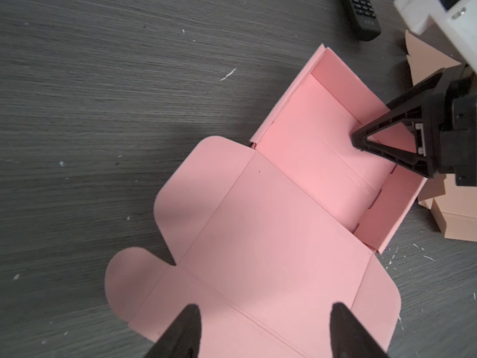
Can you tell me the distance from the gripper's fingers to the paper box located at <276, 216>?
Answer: 0.089 meters
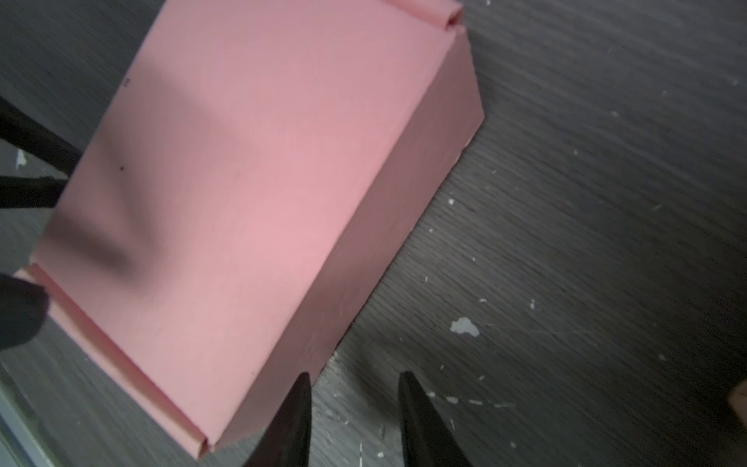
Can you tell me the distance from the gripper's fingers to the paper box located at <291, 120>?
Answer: 0.089 meters
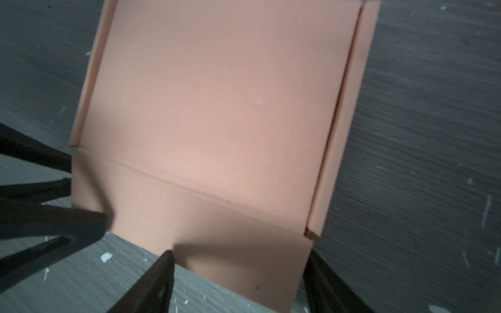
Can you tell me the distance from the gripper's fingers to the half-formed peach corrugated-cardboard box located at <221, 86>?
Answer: 0.085 meters
